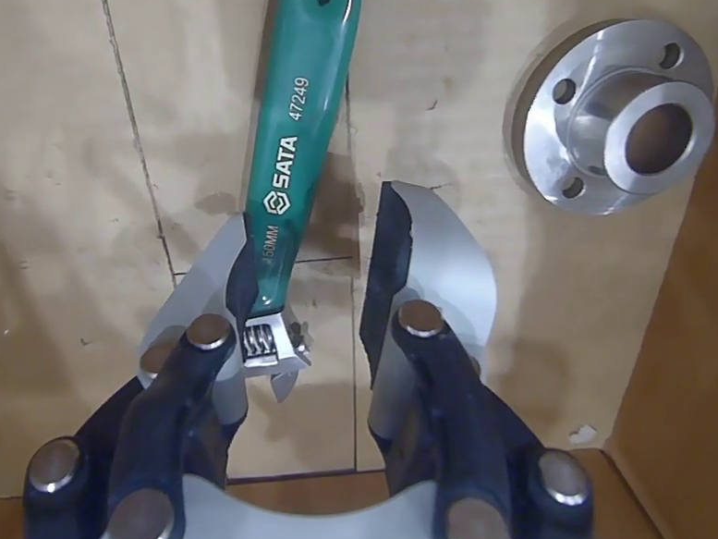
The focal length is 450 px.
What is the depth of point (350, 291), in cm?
15.3
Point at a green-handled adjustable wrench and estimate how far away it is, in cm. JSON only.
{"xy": [318, 11], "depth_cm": 10.6}
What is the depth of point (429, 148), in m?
0.133
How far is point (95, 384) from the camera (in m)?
0.167
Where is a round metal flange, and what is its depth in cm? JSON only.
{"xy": [617, 119], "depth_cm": 10.5}
